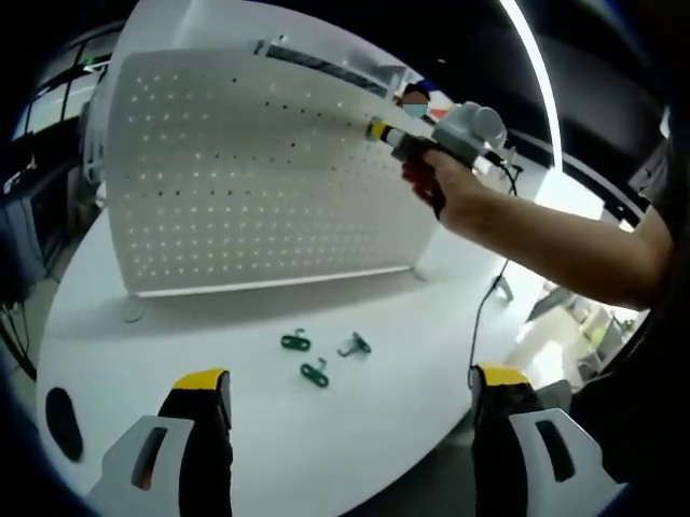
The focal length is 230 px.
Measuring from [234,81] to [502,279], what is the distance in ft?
3.182

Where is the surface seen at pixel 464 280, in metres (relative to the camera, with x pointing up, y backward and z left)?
(-0.059, -0.723, -0.401)

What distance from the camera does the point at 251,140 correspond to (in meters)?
0.251

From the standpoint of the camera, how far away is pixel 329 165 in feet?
1.104

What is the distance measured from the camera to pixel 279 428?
8.32 inches

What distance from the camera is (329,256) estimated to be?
0.459 metres

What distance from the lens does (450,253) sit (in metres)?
0.903

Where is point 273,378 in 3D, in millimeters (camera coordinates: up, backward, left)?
(-153, -266, 100)

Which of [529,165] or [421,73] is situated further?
[529,165]

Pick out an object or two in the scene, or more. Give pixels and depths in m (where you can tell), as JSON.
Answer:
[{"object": "round white table", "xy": [162, 355], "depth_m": 0.217}, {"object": "cable", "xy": [479, 312]}, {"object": "white perforated mounting plate", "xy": [259, 172], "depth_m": 0.285}]

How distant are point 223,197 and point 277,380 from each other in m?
0.261

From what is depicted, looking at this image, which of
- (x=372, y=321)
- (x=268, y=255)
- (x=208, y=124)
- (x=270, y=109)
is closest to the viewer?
(x=208, y=124)

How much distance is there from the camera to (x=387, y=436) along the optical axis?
0.775 feet

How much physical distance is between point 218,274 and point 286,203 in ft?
0.543

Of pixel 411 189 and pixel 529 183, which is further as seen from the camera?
pixel 529 183

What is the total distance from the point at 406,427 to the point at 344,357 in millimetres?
147

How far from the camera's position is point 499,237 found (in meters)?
0.197

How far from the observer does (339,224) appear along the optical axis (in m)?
0.421
